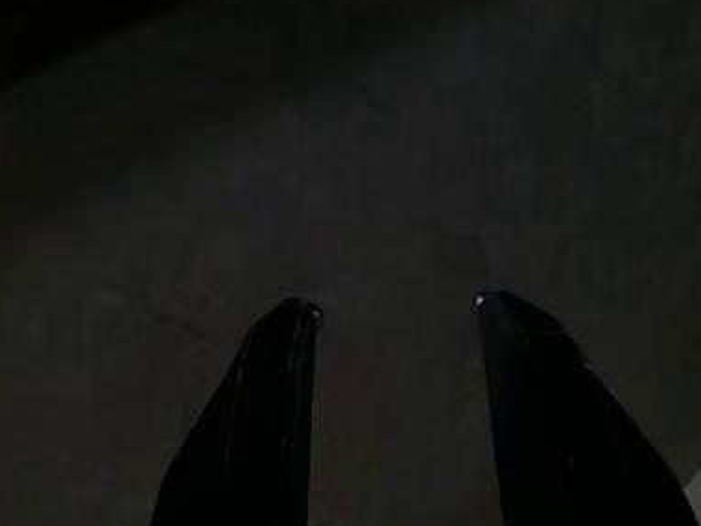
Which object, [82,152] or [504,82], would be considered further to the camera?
[504,82]

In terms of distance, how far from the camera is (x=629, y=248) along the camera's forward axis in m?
0.43

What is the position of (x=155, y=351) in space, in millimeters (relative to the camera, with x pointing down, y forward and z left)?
(31, 269, 69)

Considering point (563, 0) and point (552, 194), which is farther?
point (552, 194)

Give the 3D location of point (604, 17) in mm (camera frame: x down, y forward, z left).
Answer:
(-100, 301, -103)

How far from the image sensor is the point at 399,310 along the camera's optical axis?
337 mm

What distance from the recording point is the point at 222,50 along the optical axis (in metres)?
0.21

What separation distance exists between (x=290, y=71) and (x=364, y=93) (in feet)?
0.11

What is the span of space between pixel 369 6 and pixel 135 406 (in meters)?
0.17

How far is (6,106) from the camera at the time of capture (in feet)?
0.61

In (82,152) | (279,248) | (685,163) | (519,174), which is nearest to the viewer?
(82,152)

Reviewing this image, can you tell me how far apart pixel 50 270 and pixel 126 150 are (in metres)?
0.04

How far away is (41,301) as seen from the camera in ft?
0.75

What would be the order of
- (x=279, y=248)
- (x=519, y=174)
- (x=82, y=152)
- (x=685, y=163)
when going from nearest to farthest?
(x=82, y=152) < (x=279, y=248) < (x=519, y=174) < (x=685, y=163)

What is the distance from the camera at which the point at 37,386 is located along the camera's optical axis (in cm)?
24.8

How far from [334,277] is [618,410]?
22.2 cm

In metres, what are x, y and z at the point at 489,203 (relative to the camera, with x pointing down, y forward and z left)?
(-0.026, 0.330, -0.061)

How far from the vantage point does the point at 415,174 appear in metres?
0.29

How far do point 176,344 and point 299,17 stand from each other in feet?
0.41

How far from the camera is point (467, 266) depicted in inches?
13.70

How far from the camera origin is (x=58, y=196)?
0.21 metres

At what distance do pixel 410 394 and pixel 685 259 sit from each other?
220 mm

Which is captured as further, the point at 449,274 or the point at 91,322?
the point at 449,274
